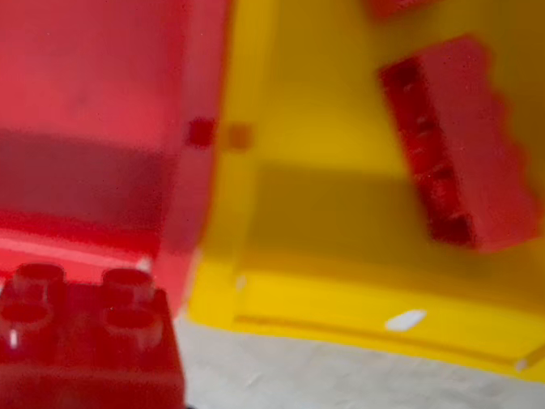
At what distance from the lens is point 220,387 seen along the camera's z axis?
0.227m

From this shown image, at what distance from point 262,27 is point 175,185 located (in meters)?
0.043

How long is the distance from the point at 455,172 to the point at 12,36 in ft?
0.533

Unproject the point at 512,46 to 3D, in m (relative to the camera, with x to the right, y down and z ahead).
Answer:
(0.079, -0.054, 0.233)

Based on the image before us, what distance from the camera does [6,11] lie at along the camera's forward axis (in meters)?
0.197

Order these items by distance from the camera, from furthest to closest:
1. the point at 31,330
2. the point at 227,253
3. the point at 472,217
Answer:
the point at 472,217 > the point at 227,253 > the point at 31,330

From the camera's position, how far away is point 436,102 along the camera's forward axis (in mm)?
202

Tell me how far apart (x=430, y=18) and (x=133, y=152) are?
11.9 cm

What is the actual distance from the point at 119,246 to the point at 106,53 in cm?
7.8

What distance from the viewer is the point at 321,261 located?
19.4cm

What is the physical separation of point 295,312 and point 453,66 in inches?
3.48

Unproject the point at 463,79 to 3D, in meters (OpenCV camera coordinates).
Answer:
(0.055, -0.038, 0.204)

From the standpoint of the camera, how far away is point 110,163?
21.0cm

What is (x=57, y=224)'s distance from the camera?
0.187 meters

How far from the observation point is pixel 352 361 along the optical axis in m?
0.238

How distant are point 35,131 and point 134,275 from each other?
134 millimetres

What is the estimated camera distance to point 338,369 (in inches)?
9.32

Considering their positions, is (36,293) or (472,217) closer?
(36,293)

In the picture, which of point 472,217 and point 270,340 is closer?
point 472,217

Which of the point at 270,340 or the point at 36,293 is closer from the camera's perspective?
the point at 36,293

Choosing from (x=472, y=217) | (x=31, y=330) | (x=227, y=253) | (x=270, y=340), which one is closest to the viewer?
(x=31, y=330)

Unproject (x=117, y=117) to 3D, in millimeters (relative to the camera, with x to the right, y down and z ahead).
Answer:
(-59, -32, 209)

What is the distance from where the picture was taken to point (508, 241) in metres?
0.209
